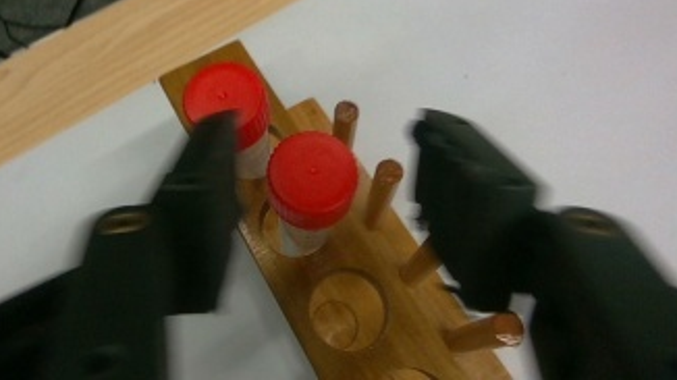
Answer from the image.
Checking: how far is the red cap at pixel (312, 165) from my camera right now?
about 9.9cm
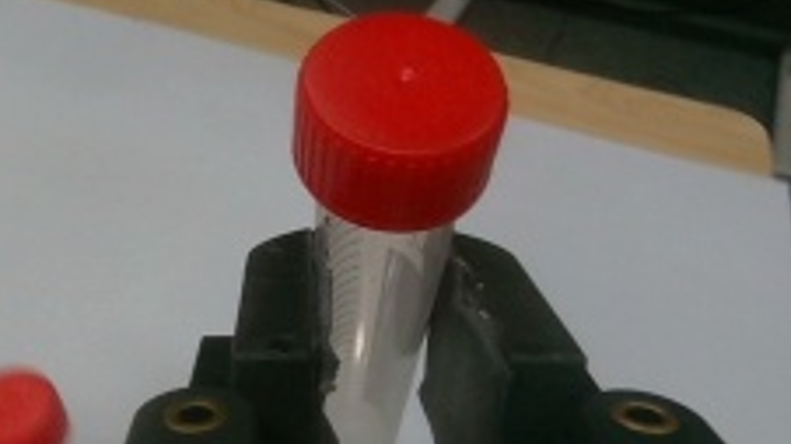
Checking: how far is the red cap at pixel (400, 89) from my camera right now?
about 5.9cm
